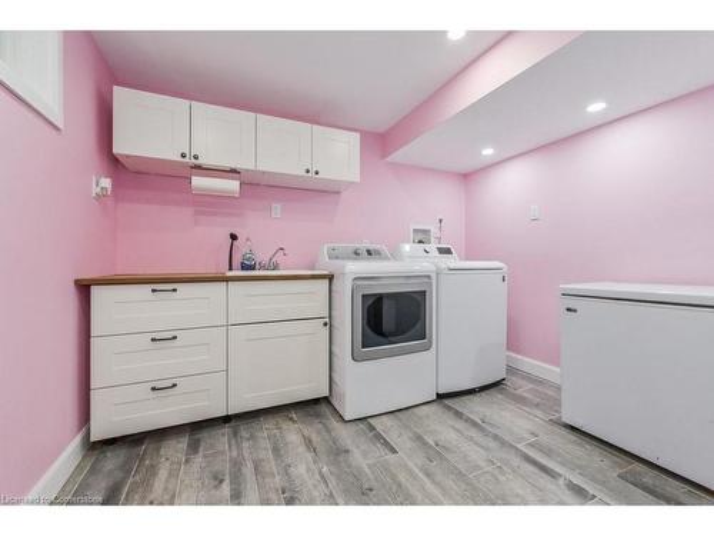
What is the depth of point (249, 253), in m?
2.301
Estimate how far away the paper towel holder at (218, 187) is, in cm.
206.6
